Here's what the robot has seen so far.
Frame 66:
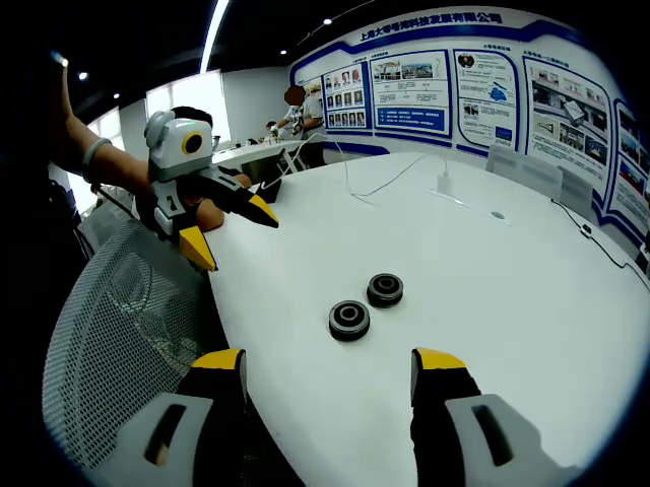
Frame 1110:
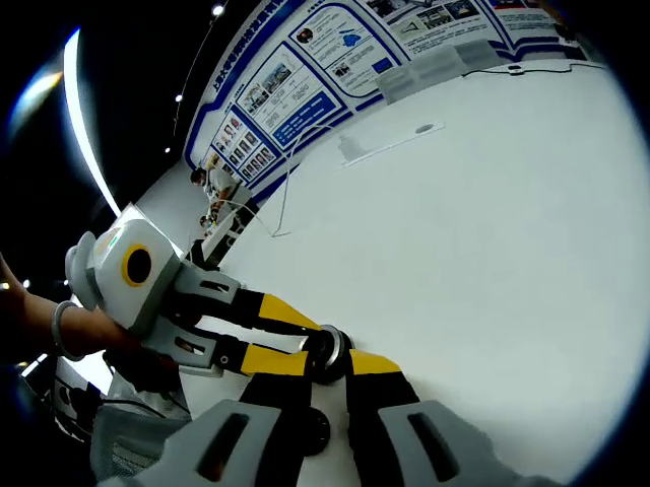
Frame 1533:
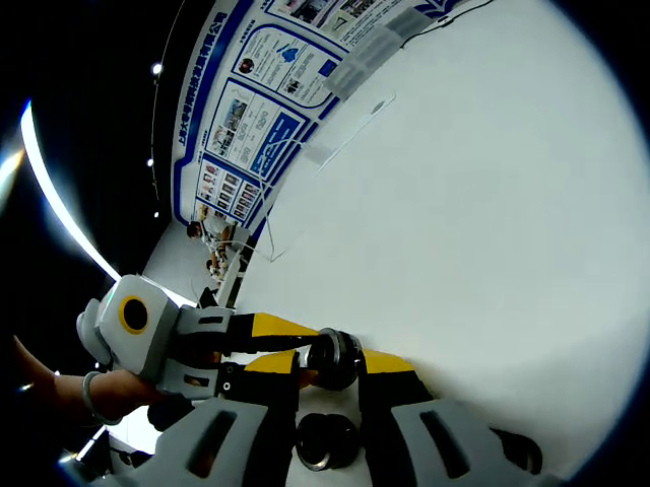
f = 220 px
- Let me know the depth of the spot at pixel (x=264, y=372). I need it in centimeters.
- 8 centimetres
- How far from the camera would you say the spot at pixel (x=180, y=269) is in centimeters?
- 350 centimetres
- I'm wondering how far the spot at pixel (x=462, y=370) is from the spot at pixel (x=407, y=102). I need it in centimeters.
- 32 centimetres
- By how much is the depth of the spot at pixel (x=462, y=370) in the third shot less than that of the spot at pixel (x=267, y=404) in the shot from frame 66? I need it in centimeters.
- 8 centimetres
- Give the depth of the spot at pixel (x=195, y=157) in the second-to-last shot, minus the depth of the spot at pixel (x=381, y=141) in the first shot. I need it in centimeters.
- 76 centimetres
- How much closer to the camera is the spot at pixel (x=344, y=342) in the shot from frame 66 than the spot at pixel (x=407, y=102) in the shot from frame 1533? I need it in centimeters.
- 4 centimetres
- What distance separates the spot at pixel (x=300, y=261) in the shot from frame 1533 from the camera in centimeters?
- 30 centimetres
